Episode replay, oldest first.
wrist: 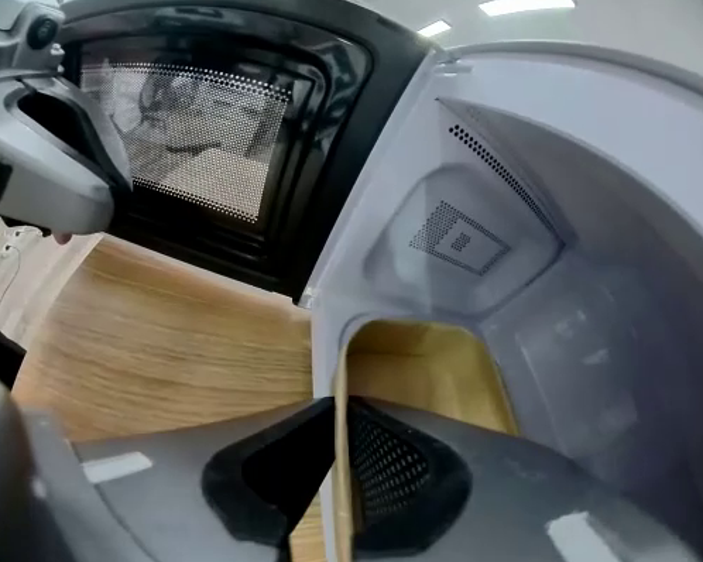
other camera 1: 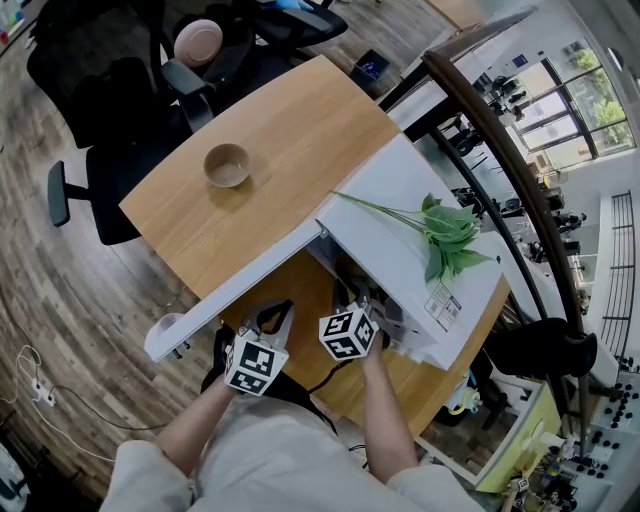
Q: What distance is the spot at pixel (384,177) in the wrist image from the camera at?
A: Roughly 13.2 cm
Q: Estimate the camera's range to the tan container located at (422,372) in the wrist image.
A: Roughly 14.1 cm
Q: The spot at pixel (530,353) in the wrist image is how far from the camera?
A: Roughly 23.9 cm
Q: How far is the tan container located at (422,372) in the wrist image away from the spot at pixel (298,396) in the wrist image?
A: Roughly 11.0 cm
